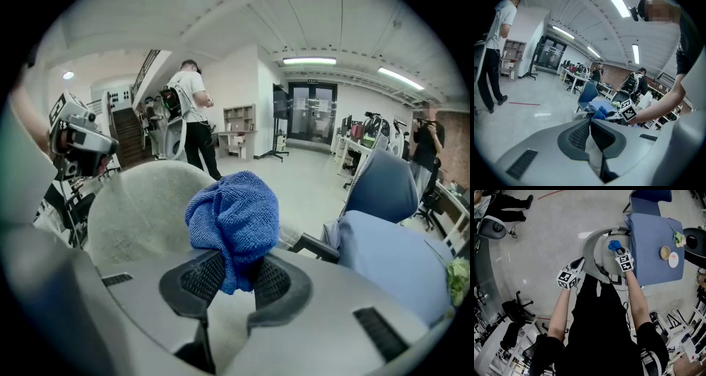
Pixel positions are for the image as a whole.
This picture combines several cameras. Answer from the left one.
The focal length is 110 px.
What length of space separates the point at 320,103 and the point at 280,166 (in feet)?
11.639

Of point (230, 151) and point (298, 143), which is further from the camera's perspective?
point (298, 143)

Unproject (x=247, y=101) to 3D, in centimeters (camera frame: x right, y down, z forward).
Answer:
(23.4, -208.3, 223.7)

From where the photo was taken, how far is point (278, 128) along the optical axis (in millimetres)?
2578

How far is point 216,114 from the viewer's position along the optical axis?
2.852 meters

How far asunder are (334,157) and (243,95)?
348.0 centimetres

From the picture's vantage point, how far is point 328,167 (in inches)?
89.23

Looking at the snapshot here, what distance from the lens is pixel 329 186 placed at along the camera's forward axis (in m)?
1.569

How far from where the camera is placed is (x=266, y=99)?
232.7 cm

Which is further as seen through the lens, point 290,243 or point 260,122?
point 260,122

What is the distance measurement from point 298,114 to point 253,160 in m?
3.243

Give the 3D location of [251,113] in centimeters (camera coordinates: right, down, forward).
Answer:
(33.0, -177.6, 226.8)

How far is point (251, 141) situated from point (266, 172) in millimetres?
1006

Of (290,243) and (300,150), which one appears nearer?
(290,243)

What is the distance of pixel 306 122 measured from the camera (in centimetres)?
366.5

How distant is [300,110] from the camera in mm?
3604

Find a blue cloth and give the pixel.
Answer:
(236, 209)

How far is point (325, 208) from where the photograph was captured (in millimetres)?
1160
